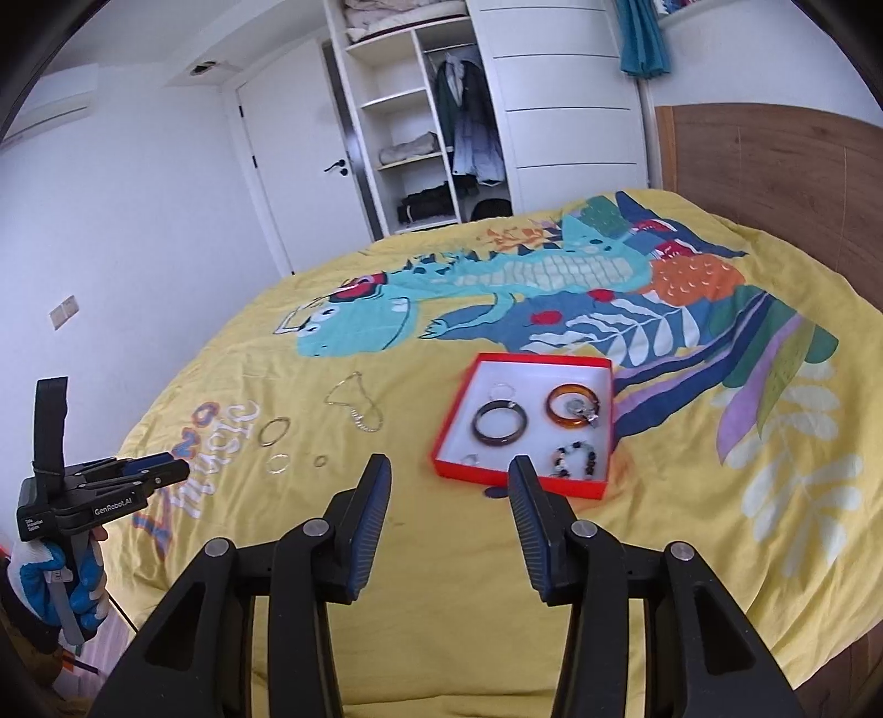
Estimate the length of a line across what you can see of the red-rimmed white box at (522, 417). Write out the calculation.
Real size ~ 21.3 cm
Edge pixels: (450, 408), (612, 430)
Size in the image = sqrt((612 - 450)**2 + (430 - 408)**2) = 163 px
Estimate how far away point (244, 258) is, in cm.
201.6
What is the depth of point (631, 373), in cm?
45.4
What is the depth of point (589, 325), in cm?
56.7
